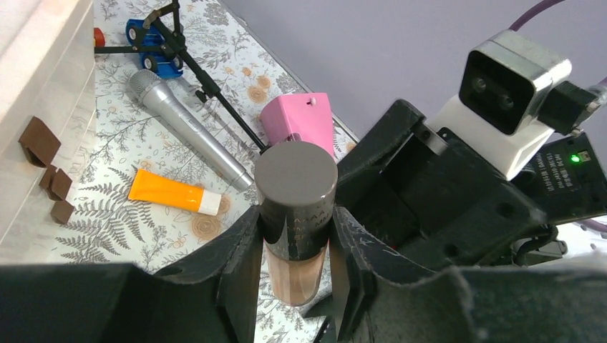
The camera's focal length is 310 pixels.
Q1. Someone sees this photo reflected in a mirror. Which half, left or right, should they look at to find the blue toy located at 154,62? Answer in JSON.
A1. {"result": "right"}

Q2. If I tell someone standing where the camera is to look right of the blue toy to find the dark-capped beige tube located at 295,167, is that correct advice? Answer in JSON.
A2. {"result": "yes"}

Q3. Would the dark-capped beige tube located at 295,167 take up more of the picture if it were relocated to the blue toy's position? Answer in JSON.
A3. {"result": "no"}

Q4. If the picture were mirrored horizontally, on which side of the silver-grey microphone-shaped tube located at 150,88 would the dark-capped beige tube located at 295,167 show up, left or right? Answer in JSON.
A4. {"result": "left"}

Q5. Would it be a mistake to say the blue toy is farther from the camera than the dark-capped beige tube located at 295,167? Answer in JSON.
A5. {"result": "no"}

